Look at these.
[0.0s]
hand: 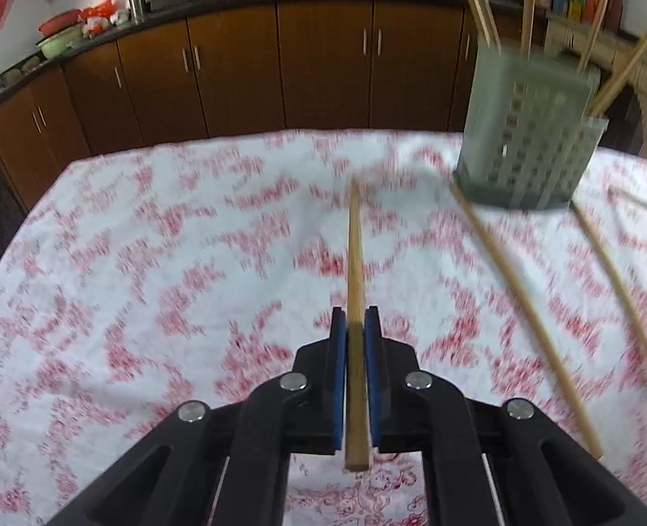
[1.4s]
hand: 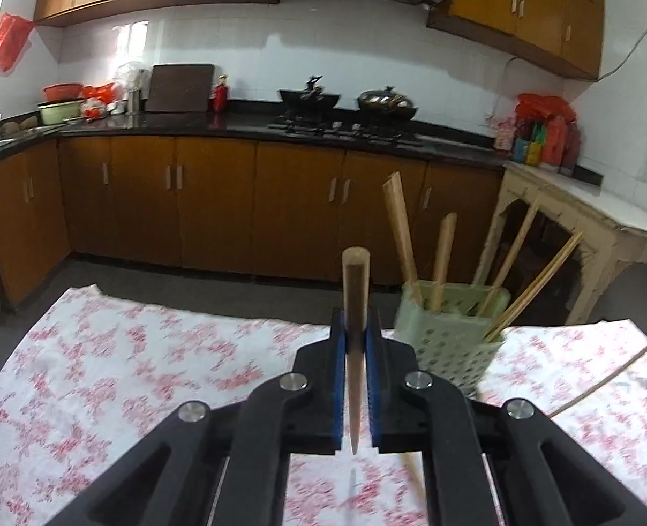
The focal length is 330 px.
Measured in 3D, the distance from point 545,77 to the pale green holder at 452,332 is 228.3 centimeters.
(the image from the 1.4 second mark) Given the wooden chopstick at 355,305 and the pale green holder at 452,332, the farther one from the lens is the pale green holder.
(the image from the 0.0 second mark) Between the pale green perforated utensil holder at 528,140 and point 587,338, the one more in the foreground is point 587,338.
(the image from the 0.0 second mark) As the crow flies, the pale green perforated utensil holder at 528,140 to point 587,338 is 16.3 centimeters.
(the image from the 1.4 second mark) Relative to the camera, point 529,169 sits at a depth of 123.9 centimeters.
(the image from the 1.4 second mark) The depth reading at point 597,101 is 131.4 centimeters.
